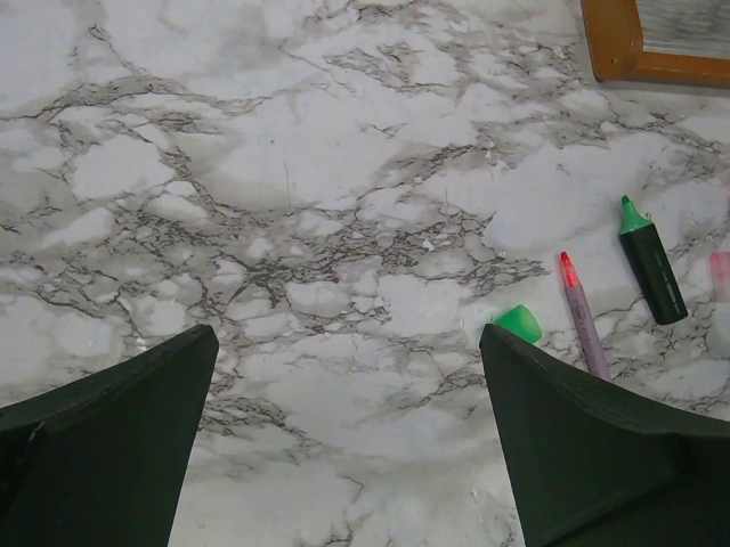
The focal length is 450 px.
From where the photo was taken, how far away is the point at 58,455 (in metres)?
0.075

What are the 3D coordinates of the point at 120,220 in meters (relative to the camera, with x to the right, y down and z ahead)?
(-0.151, -0.036, 0.269)

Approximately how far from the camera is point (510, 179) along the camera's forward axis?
12.96 inches

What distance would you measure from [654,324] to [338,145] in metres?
0.267

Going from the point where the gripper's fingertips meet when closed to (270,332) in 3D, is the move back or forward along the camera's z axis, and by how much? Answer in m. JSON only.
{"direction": "forward", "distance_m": 0.126}

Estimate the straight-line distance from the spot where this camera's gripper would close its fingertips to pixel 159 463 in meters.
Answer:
0.066

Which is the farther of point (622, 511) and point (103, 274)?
point (103, 274)

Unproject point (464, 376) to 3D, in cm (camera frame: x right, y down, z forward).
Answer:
(6.3, 6.4, 29.4)

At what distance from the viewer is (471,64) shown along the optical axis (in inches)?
13.46

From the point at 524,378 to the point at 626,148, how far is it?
1.064ft

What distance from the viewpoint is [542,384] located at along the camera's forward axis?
0.100 metres

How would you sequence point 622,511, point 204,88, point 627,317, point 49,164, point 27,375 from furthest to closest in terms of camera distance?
1. point 627,317
2. point 204,88
3. point 49,164
4. point 27,375
5. point 622,511

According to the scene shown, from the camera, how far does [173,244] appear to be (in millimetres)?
273

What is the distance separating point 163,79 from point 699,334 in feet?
1.401

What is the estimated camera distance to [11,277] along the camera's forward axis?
0.252m

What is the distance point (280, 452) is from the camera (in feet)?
0.864

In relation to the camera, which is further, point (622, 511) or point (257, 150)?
point (257, 150)

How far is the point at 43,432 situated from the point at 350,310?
220mm

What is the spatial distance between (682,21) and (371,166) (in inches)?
12.90

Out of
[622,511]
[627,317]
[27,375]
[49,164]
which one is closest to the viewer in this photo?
[622,511]

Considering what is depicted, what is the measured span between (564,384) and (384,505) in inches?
8.36

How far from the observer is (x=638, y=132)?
362 millimetres

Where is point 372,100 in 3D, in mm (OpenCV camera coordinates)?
(3, -127, 319)

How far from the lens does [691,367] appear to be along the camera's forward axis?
1.084ft

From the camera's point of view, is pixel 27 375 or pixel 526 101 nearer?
pixel 27 375

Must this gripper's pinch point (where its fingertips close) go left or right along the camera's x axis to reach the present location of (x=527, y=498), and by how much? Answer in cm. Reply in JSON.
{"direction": "right", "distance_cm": 4.6}

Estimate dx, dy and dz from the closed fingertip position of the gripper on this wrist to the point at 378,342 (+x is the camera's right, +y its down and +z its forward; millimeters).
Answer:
(13, 22, 138)
